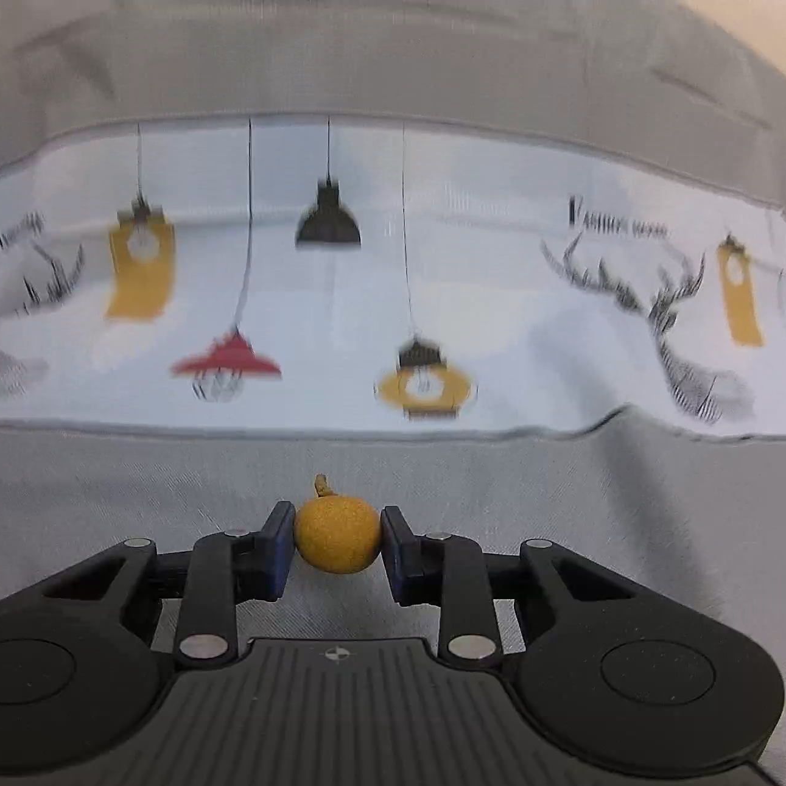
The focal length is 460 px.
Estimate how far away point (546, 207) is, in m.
0.37
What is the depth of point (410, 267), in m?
0.37
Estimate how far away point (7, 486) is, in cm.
21.4
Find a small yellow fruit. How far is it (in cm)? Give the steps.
Position in the image: (338, 528)
Edges: (319, 568), (356, 497)
Apparent size = √((356 − 319)² + (568 − 497)²) = 80 px
Physical size ≈ 2.4 cm
Depth = focal length × physical size ÷ apparent size = 460 × 2.4 ÷ 80 = 13.8 cm
